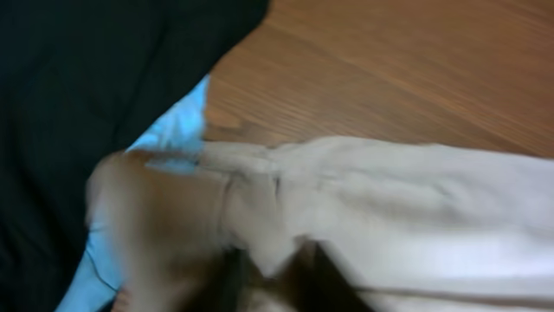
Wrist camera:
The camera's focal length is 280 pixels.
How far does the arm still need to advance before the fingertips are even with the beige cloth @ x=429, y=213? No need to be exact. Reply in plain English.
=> Counting only the direction the gripper points, the beige cloth @ x=429, y=213 is ahead of the jaw tips by 11 cm.
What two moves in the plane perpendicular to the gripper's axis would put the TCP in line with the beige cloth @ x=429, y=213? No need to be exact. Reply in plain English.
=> The sideways and vertical offset from the gripper's axis to the beige cloth @ x=429, y=213 is 12 cm right and 7 cm down.
